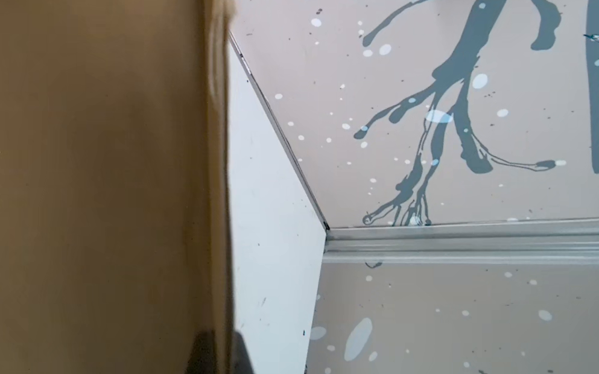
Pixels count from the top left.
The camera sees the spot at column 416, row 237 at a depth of 71 cm.
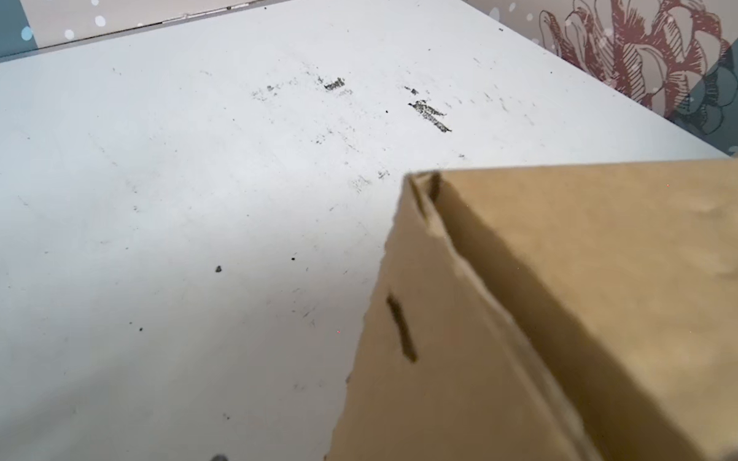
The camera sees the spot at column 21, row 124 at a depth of 26 cm.
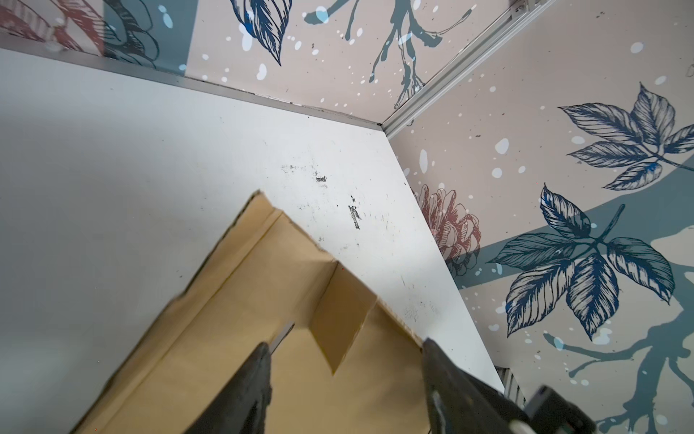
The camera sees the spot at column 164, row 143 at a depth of 29 cm.
